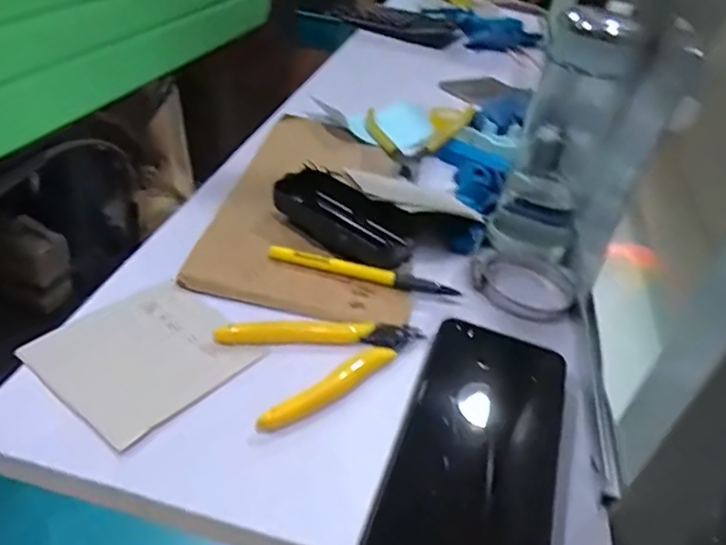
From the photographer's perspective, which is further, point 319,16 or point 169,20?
point 319,16

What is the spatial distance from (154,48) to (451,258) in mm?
1222

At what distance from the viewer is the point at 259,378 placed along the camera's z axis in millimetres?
324

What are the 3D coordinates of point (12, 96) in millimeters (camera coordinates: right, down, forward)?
(-649, -326, 1098)

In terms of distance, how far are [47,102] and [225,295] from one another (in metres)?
1.04

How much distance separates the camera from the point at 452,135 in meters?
0.58

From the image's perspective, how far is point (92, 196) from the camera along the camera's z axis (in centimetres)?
168.9

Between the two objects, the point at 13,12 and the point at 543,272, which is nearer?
the point at 543,272

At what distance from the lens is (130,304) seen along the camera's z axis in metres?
0.35

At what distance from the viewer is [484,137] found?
59.3 cm

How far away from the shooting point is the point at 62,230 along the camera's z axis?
1685 millimetres

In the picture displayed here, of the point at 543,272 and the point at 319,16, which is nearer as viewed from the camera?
the point at 543,272

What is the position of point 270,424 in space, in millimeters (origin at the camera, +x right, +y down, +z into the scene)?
(-46, 75, 293)

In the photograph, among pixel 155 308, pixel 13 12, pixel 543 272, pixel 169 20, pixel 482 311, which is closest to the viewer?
pixel 155 308

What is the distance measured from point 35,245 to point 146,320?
4.844 feet

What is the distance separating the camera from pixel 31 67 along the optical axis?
1.12 meters

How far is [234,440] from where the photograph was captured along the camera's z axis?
0.956 ft

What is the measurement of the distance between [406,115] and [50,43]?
79.0 centimetres

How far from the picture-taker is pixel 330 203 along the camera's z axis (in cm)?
45.4

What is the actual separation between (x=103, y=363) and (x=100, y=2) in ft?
3.77

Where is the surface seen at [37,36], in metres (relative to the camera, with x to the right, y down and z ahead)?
(-0.610, -0.442, 1.109)

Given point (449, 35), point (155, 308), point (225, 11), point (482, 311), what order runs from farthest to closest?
point (225, 11), point (449, 35), point (482, 311), point (155, 308)

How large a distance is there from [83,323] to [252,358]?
3.86 inches
